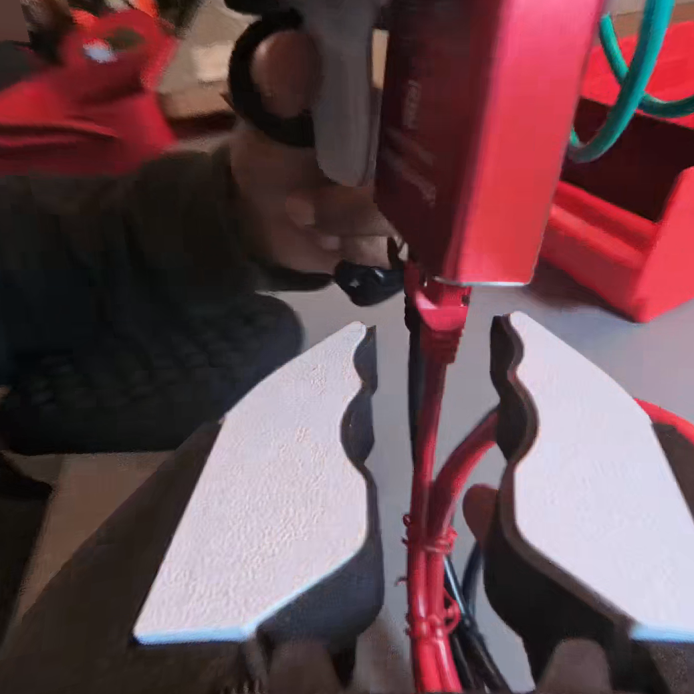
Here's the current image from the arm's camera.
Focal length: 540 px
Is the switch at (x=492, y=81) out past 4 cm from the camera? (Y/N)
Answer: Y.
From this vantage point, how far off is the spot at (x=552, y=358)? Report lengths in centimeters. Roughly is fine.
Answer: 10 cm, roughly.
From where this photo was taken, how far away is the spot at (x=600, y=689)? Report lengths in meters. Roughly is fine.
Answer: Close to 0.05 m.
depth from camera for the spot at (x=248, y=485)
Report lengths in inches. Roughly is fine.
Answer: The spot at (x=248, y=485) sits about 3 in away.
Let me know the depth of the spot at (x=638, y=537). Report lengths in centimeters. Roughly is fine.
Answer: About 7 cm from the camera.
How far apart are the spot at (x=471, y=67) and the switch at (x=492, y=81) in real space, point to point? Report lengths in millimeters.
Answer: Looks like 6 mm.
